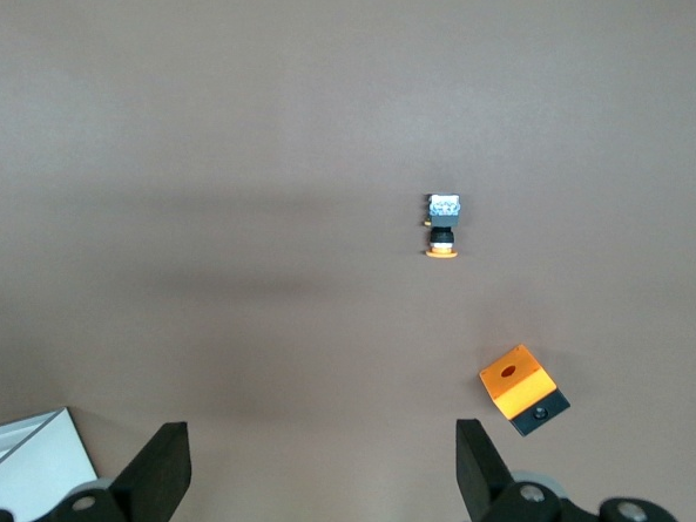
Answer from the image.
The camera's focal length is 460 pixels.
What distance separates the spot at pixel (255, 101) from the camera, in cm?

54.8

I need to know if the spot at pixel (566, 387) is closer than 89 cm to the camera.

yes

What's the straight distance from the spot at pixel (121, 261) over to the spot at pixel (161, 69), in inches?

9.8

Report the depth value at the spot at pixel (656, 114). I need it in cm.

53.2

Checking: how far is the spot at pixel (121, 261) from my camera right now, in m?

0.600

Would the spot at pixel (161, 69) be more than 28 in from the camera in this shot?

no

